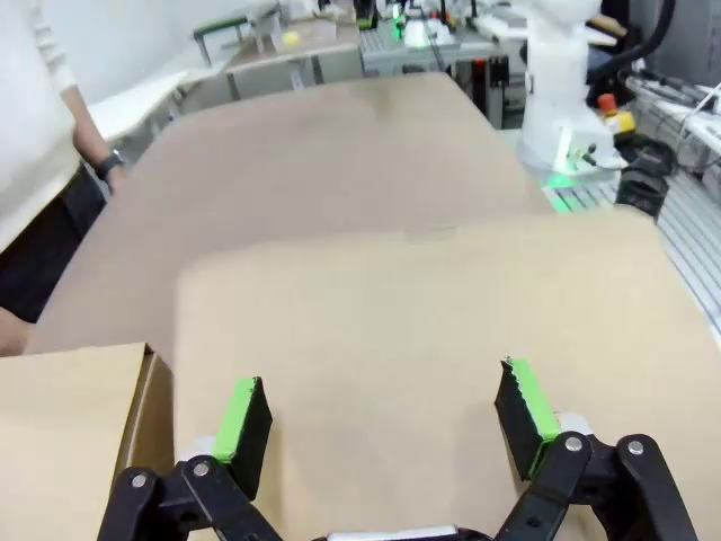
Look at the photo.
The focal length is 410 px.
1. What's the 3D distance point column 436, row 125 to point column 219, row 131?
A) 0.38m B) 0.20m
A)
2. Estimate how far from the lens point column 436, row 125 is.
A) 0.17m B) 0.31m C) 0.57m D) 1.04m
C)
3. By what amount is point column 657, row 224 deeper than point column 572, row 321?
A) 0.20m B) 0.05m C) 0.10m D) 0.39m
D)
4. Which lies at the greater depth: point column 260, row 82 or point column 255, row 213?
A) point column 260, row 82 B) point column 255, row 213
A)
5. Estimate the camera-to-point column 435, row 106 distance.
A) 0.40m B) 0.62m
B)
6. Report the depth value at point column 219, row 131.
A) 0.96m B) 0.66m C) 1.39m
B)
